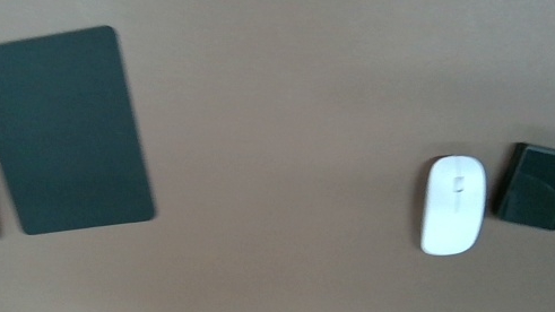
Question: Which way, rightward or leftward in the camera's view, must the black phone be slid to knock into the white mouse?
Answer: leftward

Question: With the camera turned upside down around its lens axis, which side of the black phone would the white mouse be on, right or left?
Answer: right

